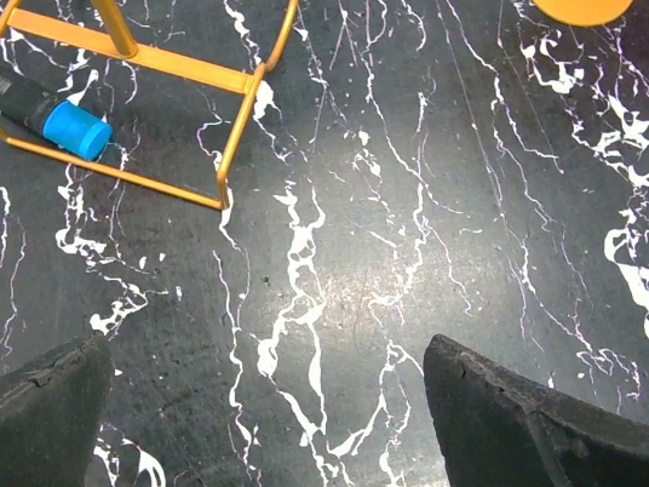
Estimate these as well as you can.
Compared with the spot now at the image centre, does the blue cap @ 74,129 slip out of the picture later or earlier when the camera turns right? -> earlier
If the gripper moved a little to the right in this view, would it get closer to the blue cap @ 74,129? -> no
